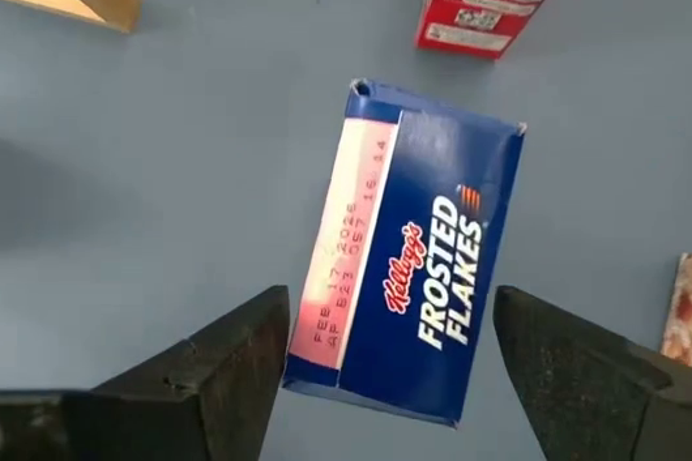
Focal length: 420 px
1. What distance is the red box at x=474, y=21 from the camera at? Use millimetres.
174 mm.
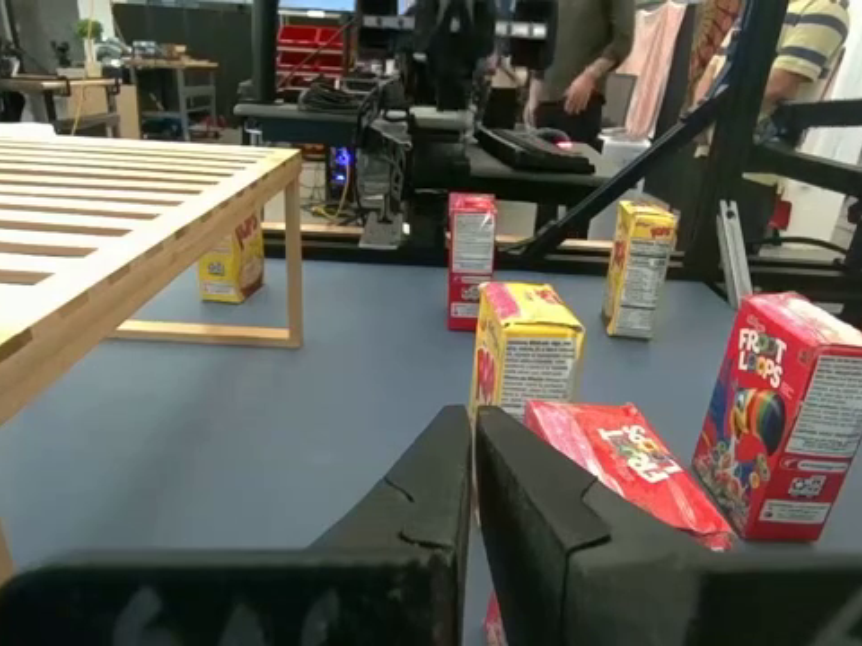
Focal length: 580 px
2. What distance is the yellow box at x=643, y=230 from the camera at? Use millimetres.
532 mm.
